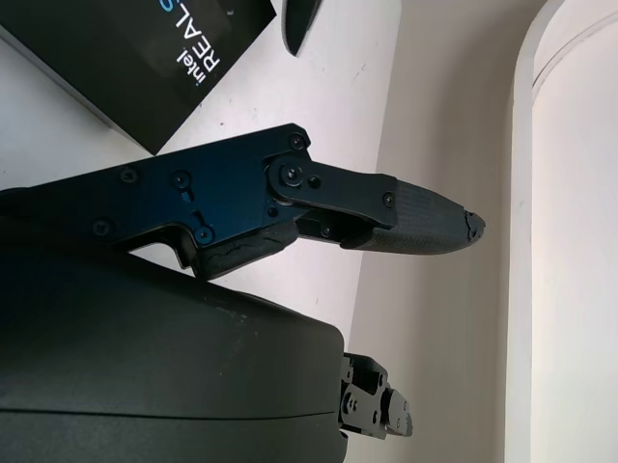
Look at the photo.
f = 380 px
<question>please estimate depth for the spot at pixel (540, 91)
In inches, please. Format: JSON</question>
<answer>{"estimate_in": 34.9}</answer>
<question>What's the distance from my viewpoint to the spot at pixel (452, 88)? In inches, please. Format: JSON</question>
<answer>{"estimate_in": 40.2}</answer>
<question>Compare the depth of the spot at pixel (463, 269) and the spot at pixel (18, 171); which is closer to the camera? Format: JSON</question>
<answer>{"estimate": "spot at pixel (18, 171)"}</answer>
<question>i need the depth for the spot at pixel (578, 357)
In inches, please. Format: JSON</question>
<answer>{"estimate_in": 27.4}</answer>
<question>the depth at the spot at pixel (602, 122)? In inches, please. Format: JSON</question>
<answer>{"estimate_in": 32.0}</answer>
